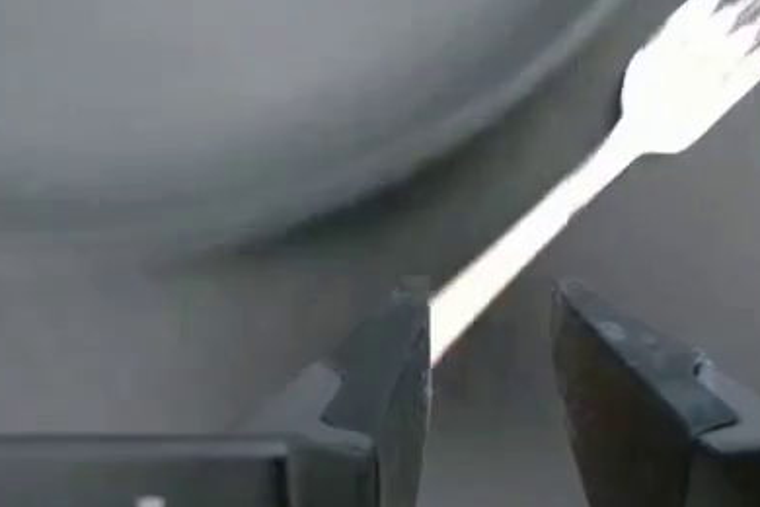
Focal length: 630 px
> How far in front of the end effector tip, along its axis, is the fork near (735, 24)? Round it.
about 6 centimetres
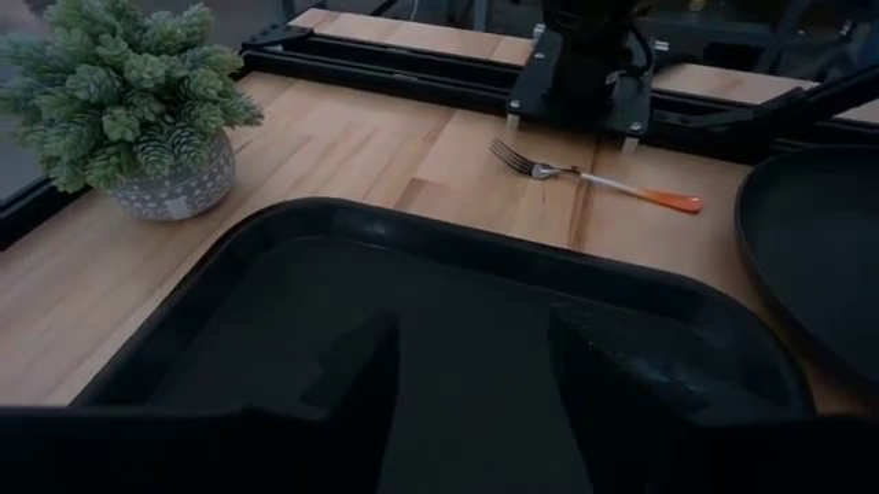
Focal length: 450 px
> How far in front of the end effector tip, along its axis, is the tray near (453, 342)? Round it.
about 14 centimetres
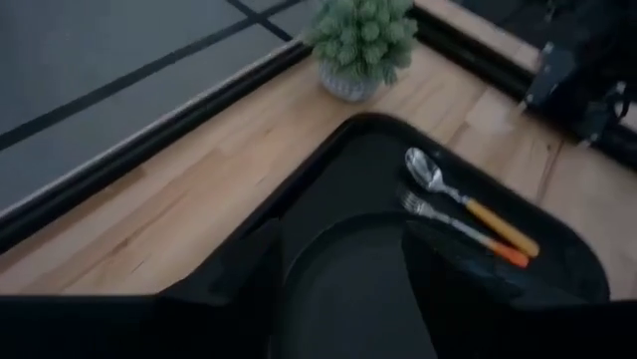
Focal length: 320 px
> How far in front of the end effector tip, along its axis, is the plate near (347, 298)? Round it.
about 17 centimetres
